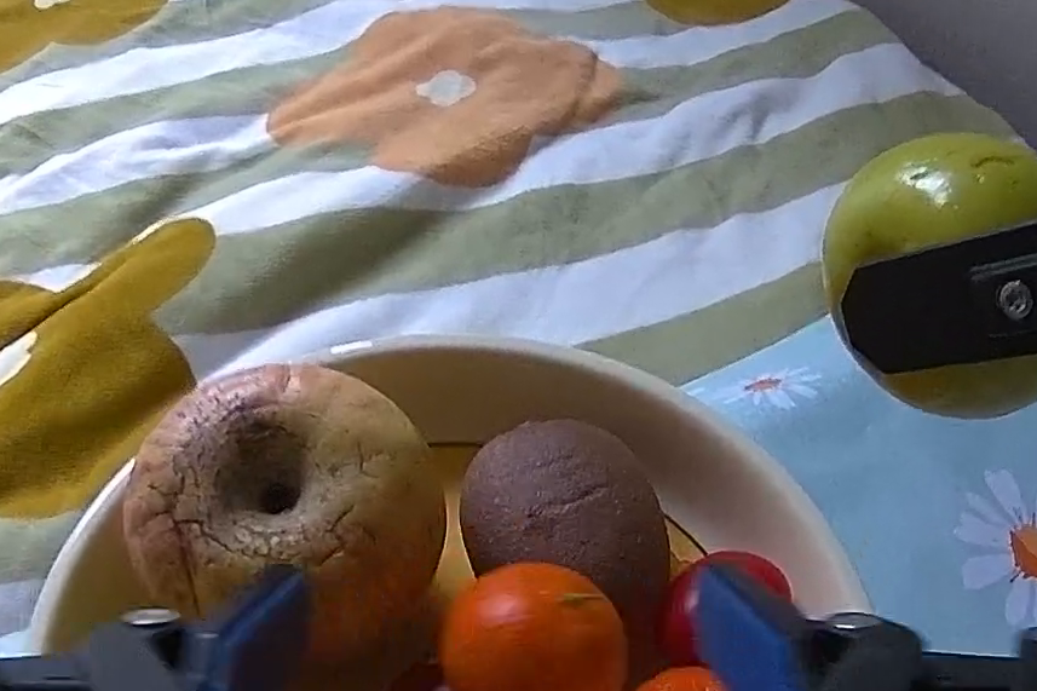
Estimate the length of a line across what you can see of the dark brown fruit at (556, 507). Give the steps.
Physical size ≈ 5.2 cm
Edges: (466, 473), (668, 549)
Apparent size = √((668 − 466)² + (549 − 473)²) = 216 px
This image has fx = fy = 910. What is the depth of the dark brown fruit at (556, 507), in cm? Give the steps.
Distance = focal length × physical size / apparent size = 910 × 5.2 / 216 = 21.9 cm
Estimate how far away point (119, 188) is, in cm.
63.4
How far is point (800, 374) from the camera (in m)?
0.301
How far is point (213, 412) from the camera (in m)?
0.187
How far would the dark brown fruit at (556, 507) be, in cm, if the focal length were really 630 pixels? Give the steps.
Distance = focal length × physical size / apparent size = 630 × 5.2 / 216 = 15.2 cm
